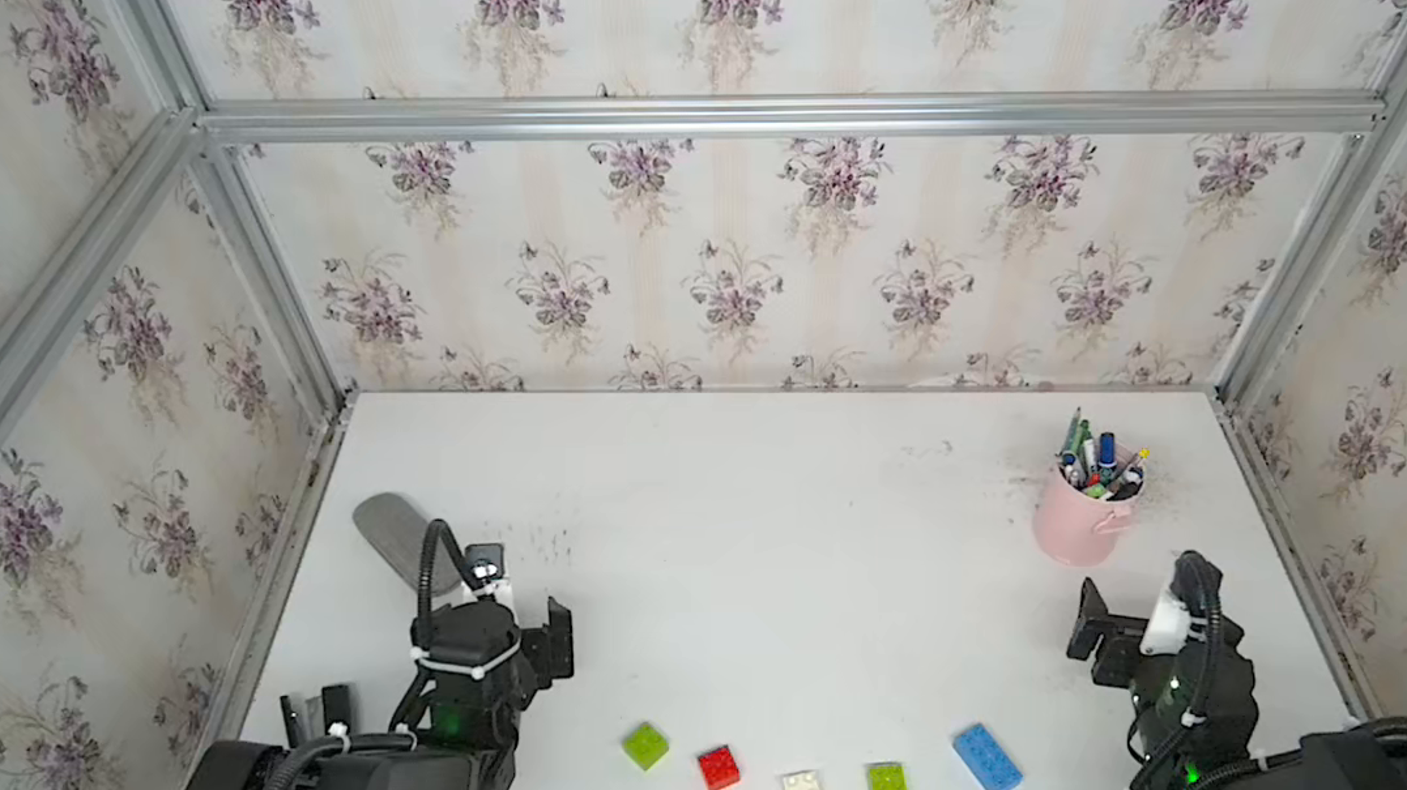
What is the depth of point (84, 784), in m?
0.814
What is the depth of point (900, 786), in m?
0.879
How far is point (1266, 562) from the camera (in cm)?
107.1
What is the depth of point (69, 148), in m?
0.803
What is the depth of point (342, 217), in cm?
105.6
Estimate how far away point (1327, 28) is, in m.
0.928
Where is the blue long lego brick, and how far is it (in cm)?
(996, 771), 89.5 cm
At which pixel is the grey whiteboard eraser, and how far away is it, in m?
(388, 520), 1.047 m
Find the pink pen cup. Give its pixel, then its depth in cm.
(1073, 525), 99.1 cm
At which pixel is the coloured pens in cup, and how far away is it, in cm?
(1090, 461), 102.7 cm
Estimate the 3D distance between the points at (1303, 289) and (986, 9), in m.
0.513
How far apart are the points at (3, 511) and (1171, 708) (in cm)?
90.6
